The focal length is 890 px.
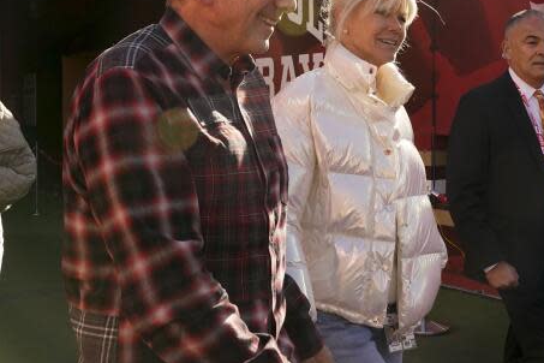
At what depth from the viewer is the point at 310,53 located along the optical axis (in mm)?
11261

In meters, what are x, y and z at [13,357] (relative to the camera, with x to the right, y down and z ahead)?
(-1.89, 1.29, 6.43)

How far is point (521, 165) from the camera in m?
4.02

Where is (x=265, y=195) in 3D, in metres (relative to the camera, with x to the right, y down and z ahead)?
(-0.01, 0.03, 1.75)

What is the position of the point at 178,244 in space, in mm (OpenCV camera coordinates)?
(-158, 106, 1499)

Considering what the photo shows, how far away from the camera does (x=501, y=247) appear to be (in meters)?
3.99

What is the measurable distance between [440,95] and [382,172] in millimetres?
6737

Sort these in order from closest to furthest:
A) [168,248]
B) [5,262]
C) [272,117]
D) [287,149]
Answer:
[168,248] < [272,117] < [287,149] < [5,262]

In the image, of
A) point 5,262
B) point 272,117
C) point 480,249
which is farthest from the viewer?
point 5,262

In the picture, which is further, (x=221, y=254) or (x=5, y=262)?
(x=5, y=262)

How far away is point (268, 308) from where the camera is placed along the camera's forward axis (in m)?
1.77

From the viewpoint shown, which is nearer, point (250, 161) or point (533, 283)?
point (250, 161)

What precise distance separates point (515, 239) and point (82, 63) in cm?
1408

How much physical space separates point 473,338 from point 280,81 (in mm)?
5446

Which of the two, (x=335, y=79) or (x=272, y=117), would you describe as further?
(x=335, y=79)

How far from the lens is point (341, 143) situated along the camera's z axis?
110 inches

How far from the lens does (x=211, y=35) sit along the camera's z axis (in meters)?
1.76

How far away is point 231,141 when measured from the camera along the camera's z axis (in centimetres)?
167

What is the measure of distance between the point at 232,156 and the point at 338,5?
1.40m

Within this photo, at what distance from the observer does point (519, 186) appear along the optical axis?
402 cm

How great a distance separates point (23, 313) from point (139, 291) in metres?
6.66

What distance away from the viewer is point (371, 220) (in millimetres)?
2800

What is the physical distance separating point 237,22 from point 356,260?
1205 mm
